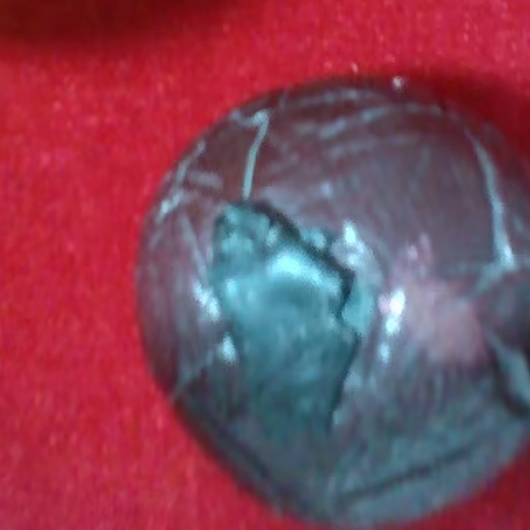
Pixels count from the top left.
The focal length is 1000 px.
is the dark wrinkled ball @ [359, 265] thinner than 1 in across
Return a boolean.
False
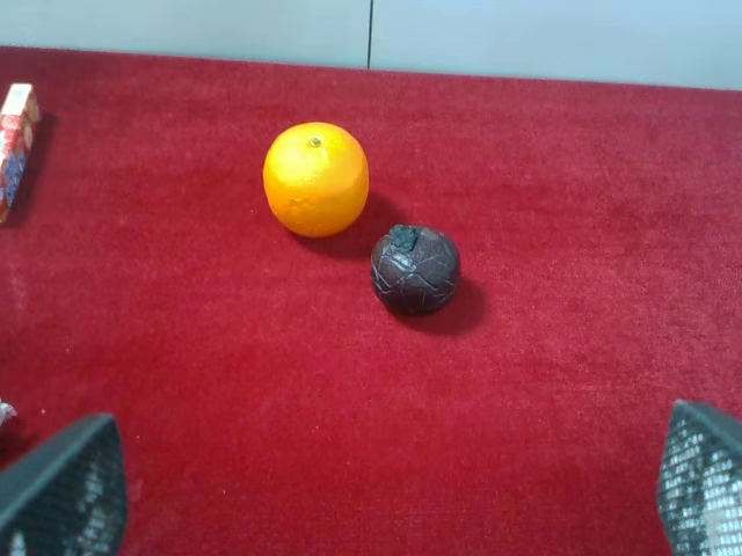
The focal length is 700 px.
is the orange fruit @ [315, 168] thinner than 4 in across
Return a boolean.
True
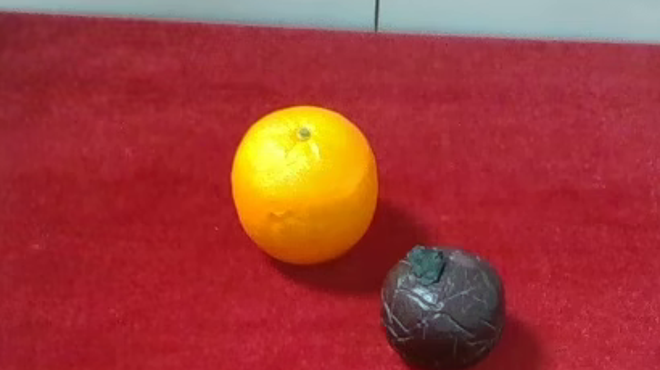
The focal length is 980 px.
is the orange @ [306, 184] thinner than 5 in across
Return a boolean.
True
